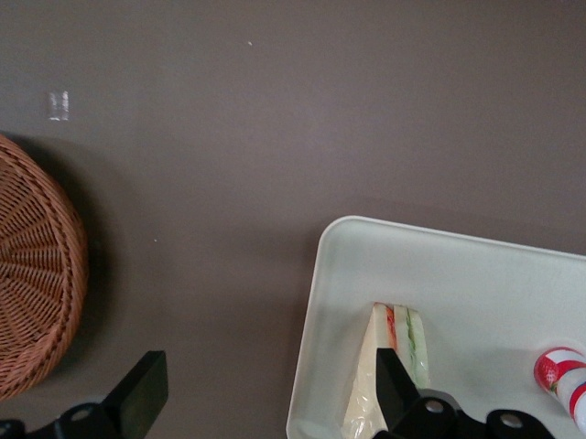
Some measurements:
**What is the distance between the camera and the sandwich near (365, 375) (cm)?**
34.5 cm

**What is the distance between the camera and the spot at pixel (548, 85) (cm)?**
31.8 cm

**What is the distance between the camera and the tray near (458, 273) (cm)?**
34.3 cm

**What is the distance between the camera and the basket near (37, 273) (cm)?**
38.0 cm

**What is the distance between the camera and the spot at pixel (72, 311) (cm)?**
33.3 cm

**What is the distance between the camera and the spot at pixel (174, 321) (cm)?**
38.6 cm

